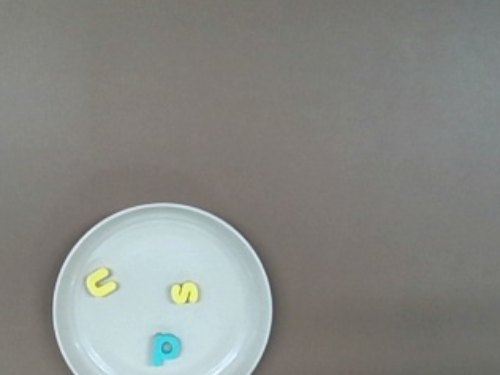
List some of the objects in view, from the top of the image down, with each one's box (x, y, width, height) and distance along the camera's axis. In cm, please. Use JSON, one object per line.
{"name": "yellow letter", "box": [85, 267, 34, 30], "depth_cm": 56.1}
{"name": "yellow letter", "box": [169, 282, 30, 23], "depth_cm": 56.6}
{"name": "blue letter p", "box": [152, 332, 30, 35], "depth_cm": 57.3}

